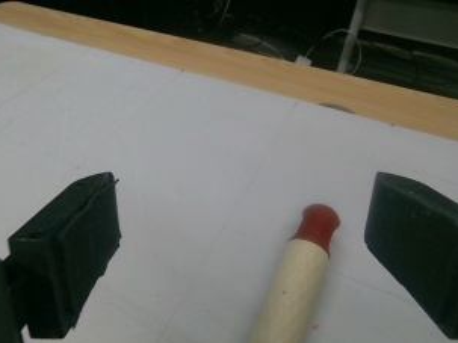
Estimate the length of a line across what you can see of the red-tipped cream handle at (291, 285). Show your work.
Physical size ≈ 2.1 cm
Opposite edges: (274, 279), (316, 294)
Size in pixels = √((316 - 274)² + (294 - 279)²) = 45 px
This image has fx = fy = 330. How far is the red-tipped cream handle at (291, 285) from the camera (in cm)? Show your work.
Depth = focal length · physical size / size in pixels = 330 · 2.1 / 45 = 15.4 cm
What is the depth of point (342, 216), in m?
0.21
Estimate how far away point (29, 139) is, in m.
0.26
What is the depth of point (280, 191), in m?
0.22
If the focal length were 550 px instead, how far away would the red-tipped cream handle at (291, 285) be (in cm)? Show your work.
Depth = focal length · physical size / size in pixels = 550 · 2.1 / 45 = 25.7 cm
